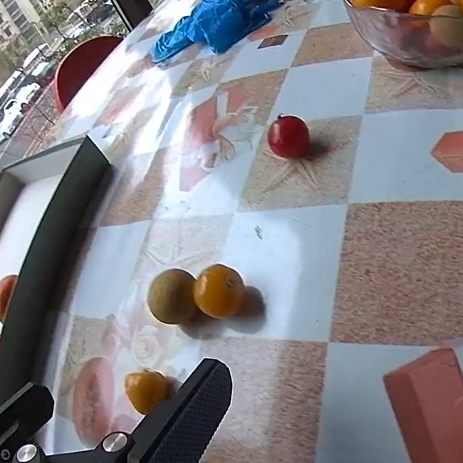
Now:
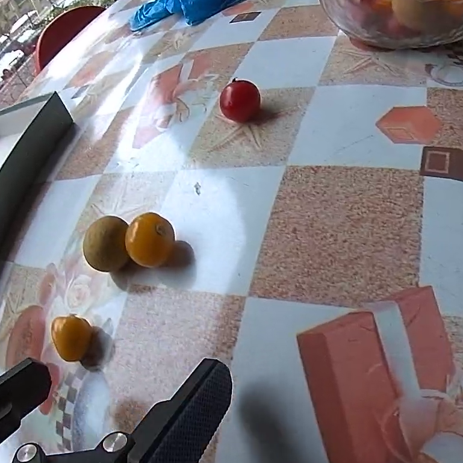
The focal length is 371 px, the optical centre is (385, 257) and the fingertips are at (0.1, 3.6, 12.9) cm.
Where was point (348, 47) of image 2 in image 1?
[386, 68]
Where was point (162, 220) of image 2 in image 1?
[230, 272]
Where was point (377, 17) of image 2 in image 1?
[414, 38]
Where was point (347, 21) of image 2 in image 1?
[384, 44]
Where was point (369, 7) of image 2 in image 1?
[405, 28]
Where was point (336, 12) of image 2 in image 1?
[372, 35]
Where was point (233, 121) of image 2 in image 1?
[284, 158]
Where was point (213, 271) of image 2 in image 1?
[289, 318]
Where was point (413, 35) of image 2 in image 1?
[453, 53]
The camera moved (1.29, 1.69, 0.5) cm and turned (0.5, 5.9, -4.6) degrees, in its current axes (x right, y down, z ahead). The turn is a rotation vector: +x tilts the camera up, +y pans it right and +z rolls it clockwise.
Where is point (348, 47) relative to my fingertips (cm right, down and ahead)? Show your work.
Same point in image 1: (386, 68)
Lens distortion: too large to triangulate
Depth by eye: about 21.8 cm
Right of the camera: about -2.5 cm
Down from the camera: about -14.0 cm
From the fingertips = (right, down, depth) - fingertips = (-2.5, -14.0, 21.8) - (0.1, 3.6, 12.9) = (-2.6, -17.6, 8.9) cm
Would closing now pinch that exact spot? no
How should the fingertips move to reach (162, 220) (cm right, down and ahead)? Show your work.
Same point in image 1: (230, 272)
Lens distortion: too large to triangulate
Depth by eye: about 13.5 cm
Right of the camera: about -9.4 cm
Down from the camera: about -1.6 cm
From the fingertips = (right, down, depth) - fingertips = (-9.4, -1.6, 13.5) - (0.1, 3.6, 12.9) = (-9.5, -5.2, 0.6) cm
Would closing now pinch that exact spot? no
